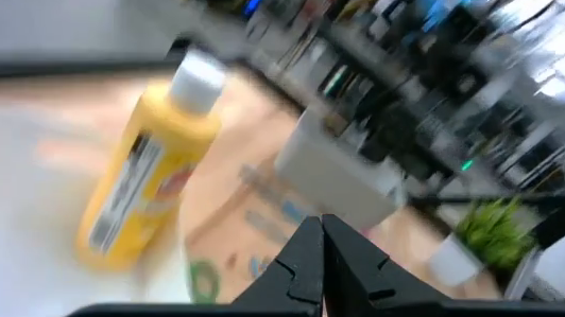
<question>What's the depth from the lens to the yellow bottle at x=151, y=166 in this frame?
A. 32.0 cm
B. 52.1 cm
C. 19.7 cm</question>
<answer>C</answer>
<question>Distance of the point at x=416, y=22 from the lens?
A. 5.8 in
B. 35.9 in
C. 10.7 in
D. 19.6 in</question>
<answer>D</answer>
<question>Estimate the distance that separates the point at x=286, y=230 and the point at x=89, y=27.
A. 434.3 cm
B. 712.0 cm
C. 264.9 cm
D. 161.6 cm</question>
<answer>C</answer>
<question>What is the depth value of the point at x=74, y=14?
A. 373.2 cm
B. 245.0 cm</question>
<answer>B</answer>
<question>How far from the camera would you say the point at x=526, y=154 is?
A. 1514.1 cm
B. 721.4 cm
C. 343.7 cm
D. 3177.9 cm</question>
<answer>C</answer>
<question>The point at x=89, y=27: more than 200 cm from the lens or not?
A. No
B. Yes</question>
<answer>B</answer>
